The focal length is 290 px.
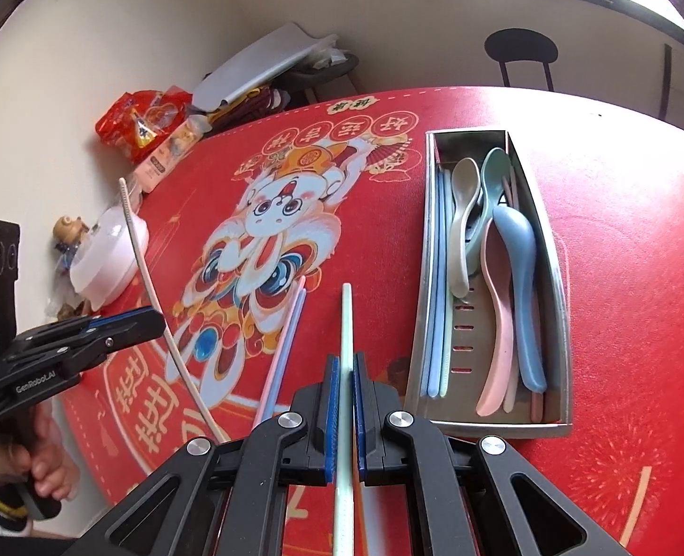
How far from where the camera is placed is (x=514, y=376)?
0.16m

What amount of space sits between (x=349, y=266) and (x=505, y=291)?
0.14 meters

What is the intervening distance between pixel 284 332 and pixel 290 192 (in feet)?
0.68

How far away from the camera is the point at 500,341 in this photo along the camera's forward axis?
0.16 metres

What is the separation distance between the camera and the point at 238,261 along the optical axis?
338 mm

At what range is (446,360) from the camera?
18.7 centimetres

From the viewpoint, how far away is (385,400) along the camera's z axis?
8.8 cm

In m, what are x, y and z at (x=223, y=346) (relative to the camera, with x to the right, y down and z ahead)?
(-0.121, 0.068, 0.274)

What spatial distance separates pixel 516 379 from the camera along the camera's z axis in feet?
0.51

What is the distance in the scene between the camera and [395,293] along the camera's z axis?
236 millimetres

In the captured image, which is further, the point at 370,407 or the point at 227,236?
the point at 227,236

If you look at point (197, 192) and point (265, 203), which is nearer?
point (265, 203)

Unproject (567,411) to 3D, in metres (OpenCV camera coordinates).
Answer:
(0.120, 0.068, 0.107)

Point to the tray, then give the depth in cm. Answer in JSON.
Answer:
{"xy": [560, 311], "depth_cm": 13.8}

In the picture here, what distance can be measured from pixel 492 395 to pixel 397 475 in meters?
0.12

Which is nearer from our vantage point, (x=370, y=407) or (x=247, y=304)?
(x=370, y=407)

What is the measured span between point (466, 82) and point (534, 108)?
2.739 ft

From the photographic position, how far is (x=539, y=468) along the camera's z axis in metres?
0.12
